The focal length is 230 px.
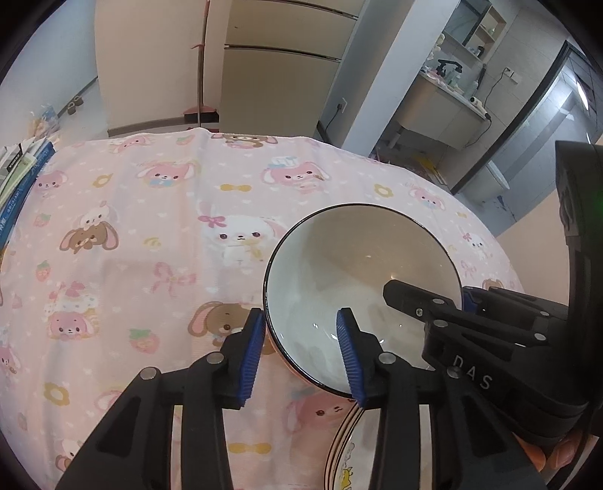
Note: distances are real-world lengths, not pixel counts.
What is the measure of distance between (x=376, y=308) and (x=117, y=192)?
301mm

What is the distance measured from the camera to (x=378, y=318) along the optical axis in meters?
0.151

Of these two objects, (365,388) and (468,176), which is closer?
(365,388)

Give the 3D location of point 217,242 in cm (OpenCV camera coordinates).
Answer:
(-8.1, -1.2, 21.4)

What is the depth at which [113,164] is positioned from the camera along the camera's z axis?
223 mm

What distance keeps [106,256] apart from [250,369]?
20.3cm

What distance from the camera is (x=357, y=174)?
0.319m

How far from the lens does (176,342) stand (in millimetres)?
163

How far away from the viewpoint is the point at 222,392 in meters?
0.063

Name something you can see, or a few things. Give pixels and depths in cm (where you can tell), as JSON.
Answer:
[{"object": "pink rabbit-print tablecloth", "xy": [151, 234], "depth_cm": 19.9}, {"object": "white bowl", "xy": [357, 270], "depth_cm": 15.7}, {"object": "plate", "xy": [343, 452]}]

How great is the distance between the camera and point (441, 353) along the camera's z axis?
3.10 inches

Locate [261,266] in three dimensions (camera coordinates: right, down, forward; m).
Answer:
(-0.037, 0.011, 0.217)

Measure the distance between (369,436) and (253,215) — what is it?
24.4 centimetres

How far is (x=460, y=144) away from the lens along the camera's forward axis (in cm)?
140.5

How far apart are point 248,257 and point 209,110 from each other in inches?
51.30

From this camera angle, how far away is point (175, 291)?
18.2 cm

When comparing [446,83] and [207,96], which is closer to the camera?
[207,96]

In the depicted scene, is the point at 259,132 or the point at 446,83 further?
the point at 446,83
